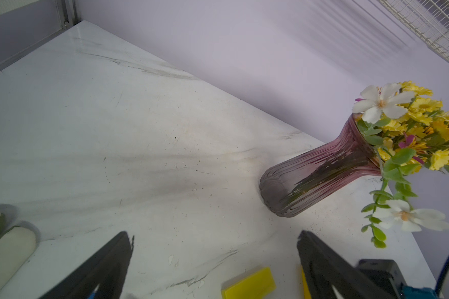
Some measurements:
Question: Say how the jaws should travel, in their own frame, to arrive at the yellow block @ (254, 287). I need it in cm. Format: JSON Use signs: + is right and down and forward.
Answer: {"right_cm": 6.0, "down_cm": 23.1, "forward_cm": 8.7}

